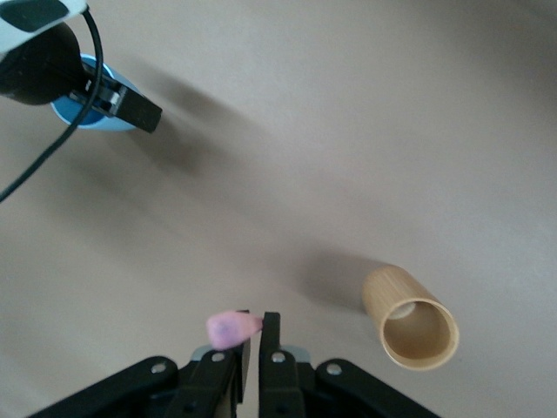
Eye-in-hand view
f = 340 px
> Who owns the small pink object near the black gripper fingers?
The photo can't tell us that.
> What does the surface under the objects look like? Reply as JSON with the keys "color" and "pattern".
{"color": "light grey-beige", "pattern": "plain"}
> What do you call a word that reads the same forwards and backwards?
A palindrome
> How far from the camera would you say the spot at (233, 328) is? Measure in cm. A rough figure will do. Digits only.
13
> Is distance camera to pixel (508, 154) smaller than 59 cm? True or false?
true
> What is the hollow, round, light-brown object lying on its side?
It is a cup that looks like it is made of wood or bamboo.
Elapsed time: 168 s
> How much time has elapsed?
168 s
